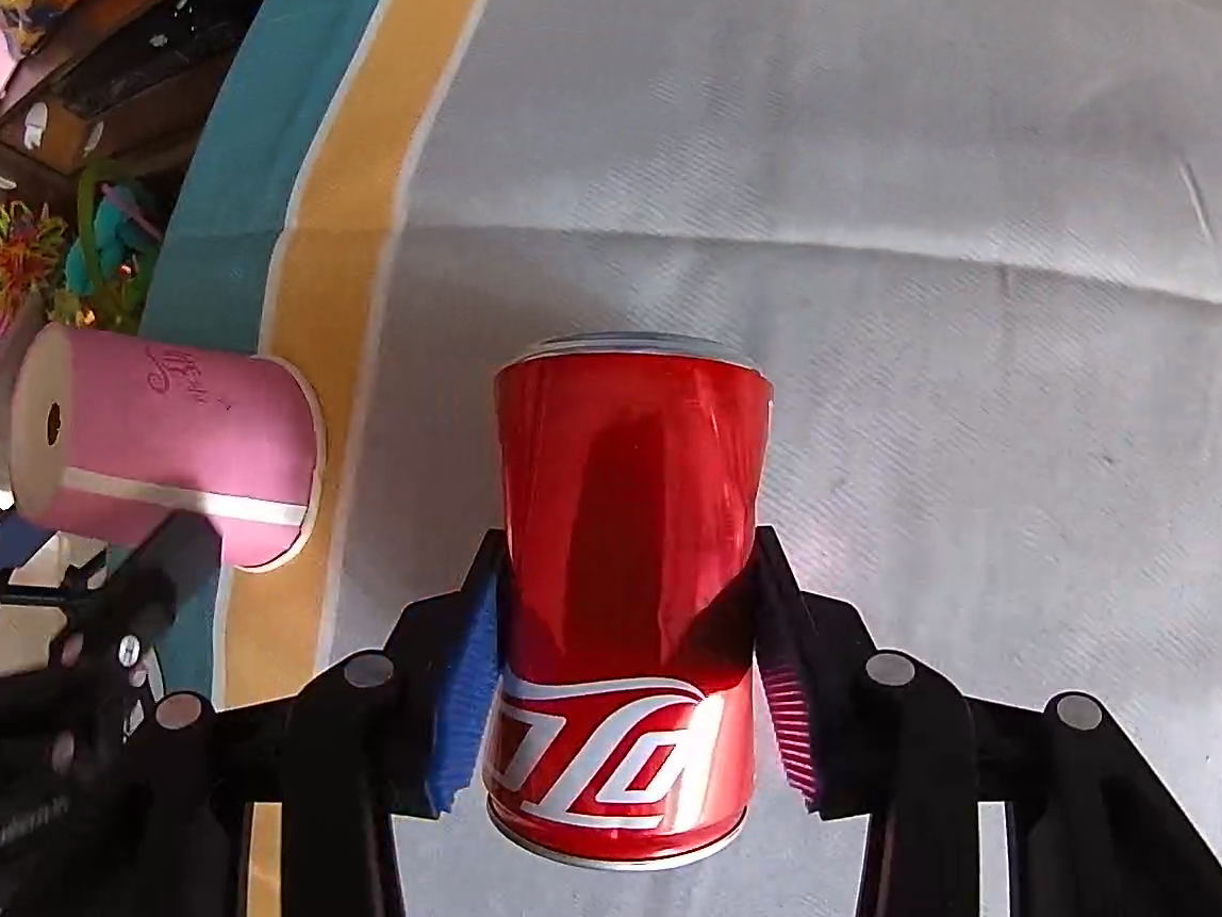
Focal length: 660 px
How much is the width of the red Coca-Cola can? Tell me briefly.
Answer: The red Coca-Cola can measures 1.6 in across.
